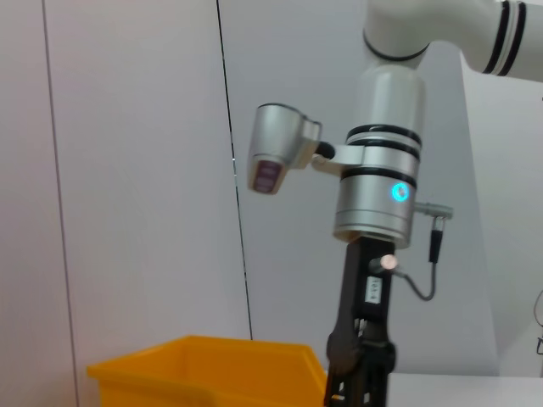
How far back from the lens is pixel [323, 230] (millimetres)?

I'd say 868 mm.

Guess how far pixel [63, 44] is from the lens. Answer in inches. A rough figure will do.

Roughly 24 in.

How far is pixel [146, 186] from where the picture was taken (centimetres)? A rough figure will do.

71 cm.

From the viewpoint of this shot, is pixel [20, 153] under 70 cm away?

Yes

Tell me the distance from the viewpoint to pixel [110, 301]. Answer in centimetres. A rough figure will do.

Estimated at 63 cm.

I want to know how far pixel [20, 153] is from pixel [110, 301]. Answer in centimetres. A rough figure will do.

About 20 cm apart.

